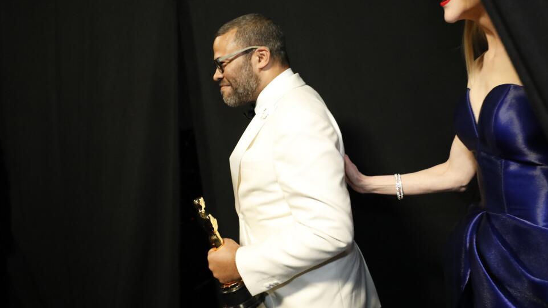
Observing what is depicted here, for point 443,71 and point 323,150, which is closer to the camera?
point 323,150

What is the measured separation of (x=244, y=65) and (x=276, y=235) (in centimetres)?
61

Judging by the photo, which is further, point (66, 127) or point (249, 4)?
point (66, 127)

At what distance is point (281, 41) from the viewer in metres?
1.53

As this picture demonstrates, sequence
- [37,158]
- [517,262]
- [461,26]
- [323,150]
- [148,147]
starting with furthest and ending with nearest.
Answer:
[37,158] → [148,147] → [461,26] → [323,150] → [517,262]

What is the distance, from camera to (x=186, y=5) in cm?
228

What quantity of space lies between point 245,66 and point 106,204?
1.59 metres

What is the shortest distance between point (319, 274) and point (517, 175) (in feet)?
2.07

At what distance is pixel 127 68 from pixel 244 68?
4.02 ft

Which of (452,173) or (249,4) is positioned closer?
(452,173)

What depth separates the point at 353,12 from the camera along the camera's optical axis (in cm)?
201

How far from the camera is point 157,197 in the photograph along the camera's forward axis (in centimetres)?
249

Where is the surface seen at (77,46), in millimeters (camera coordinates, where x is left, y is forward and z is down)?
(1197, 2612, -653)

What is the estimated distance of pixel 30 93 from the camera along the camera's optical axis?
2.88m

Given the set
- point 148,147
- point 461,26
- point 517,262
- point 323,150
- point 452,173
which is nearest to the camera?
point 517,262

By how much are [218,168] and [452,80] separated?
1243 mm

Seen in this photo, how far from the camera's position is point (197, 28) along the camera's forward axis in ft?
7.36

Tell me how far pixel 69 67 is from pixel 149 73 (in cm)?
65

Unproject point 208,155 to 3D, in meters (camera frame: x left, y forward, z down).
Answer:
(0.36, 2.36, 0.01)

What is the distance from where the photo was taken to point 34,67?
9.30 ft

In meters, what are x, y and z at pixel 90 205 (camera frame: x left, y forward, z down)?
(1.13, 2.69, 0.31)

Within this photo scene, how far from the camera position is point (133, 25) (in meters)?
2.40

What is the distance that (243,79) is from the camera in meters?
1.51
